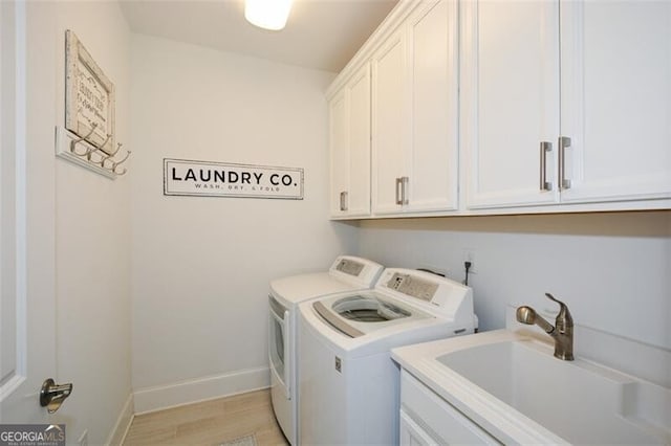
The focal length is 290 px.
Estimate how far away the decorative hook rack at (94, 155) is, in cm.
121.2
